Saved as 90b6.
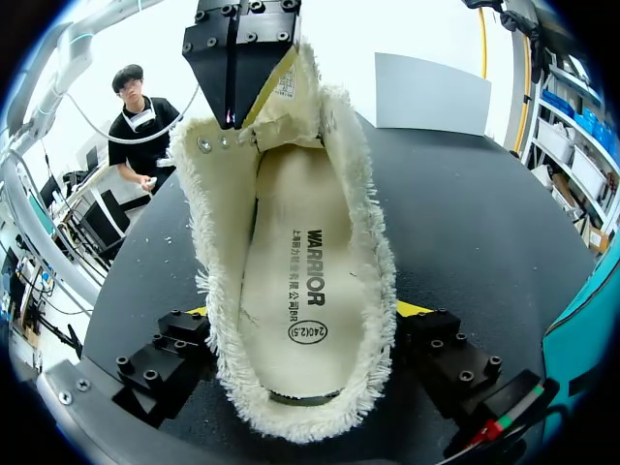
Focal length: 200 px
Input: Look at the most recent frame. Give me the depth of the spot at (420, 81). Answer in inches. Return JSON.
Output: {"answer_in": 9.7}
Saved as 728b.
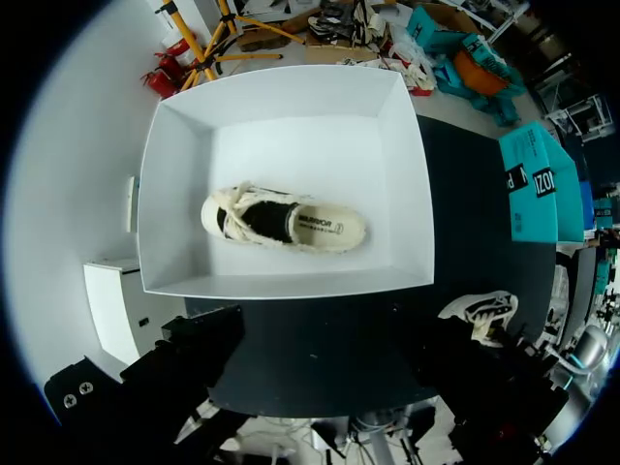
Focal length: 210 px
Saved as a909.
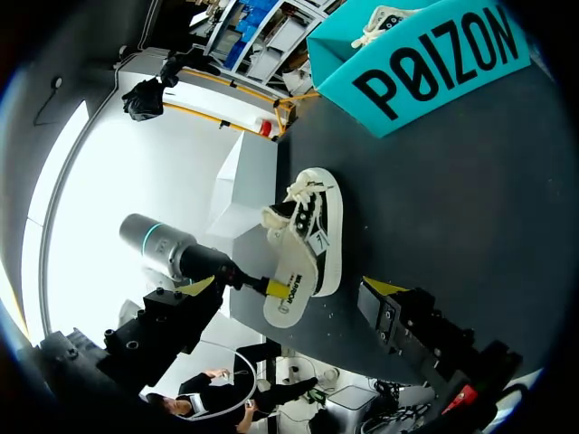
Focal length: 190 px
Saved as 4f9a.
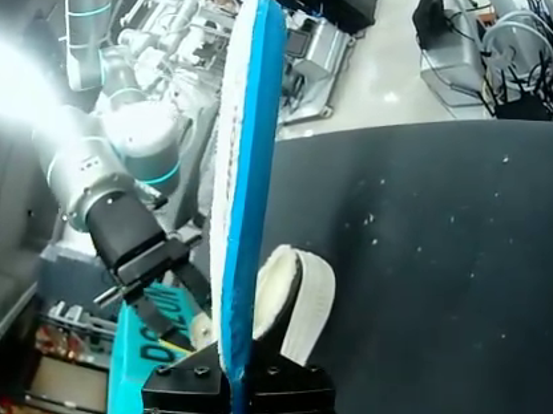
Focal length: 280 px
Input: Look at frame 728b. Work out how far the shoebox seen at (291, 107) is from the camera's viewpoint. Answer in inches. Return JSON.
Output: {"answer_in": 12.0}
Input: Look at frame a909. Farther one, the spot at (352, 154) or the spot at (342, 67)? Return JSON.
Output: {"answer": "spot at (352, 154)"}
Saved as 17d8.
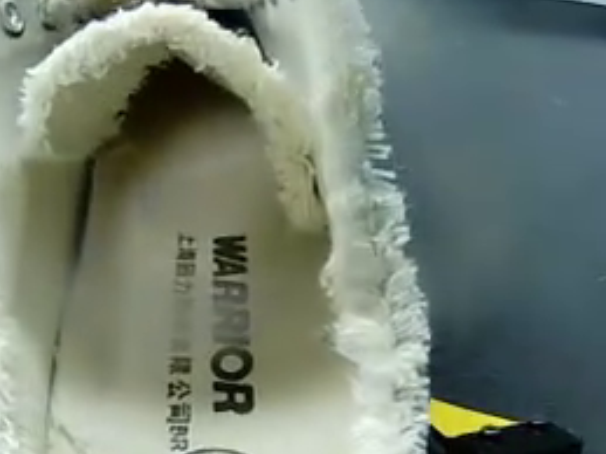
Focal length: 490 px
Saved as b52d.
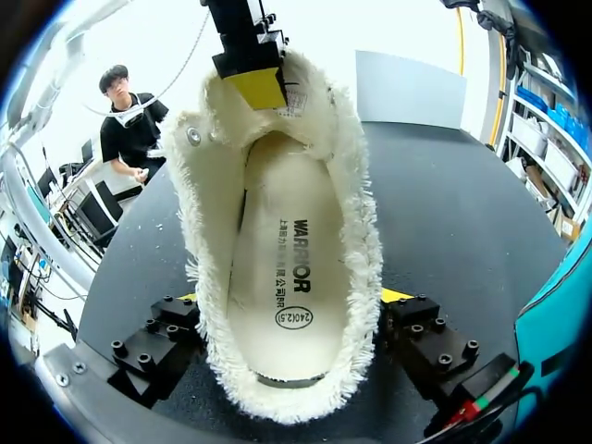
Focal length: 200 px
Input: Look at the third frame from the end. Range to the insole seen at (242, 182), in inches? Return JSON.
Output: {"answer_in": 2.6}
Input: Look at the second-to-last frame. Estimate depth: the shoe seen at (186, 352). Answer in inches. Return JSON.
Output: {"answer_in": 3.8}
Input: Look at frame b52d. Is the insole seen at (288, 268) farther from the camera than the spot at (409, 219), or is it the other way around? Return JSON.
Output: {"answer": "spot at (409, 219)"}
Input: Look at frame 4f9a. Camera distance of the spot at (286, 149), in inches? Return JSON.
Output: {"answer_in": 18.6}
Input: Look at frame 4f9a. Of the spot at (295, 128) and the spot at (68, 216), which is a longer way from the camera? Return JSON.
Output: {"answer": "spot at (295, 128)"}
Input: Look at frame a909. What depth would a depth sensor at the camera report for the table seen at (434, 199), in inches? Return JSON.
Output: {"answer_in": 8.0}
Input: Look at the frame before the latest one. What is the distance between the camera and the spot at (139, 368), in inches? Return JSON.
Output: {"answer_in": 3.7}
